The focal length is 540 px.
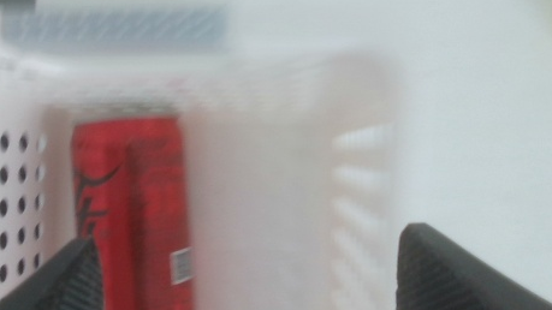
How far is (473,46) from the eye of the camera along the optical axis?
30.1 cm

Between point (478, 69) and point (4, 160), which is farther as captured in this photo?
point (478, 69)

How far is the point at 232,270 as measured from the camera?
295 millimetres

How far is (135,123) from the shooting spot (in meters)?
0.268

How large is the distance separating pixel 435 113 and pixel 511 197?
0.059m

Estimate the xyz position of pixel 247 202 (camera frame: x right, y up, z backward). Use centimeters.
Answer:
(-1.6, -2.6, -29.5)

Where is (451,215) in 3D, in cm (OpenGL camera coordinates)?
(9.3, -3.2, -29.9)

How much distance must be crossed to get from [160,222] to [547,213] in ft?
0.659

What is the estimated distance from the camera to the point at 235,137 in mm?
299

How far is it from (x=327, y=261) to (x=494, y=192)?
0.096 m

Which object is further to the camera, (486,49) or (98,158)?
(486,49)

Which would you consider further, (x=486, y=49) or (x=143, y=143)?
(x=486, y=49)

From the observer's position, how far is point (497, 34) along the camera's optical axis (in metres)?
0.300

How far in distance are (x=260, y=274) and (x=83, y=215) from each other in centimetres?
9.7

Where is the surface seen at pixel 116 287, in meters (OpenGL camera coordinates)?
(-0.077, -0.064, -0.261)

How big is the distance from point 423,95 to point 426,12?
0.151 ft

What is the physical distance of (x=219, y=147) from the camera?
0.299 meters

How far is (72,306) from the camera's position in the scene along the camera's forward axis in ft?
0.321

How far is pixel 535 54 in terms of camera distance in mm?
298

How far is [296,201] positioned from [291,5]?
11.1cm

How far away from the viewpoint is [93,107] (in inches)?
11.41
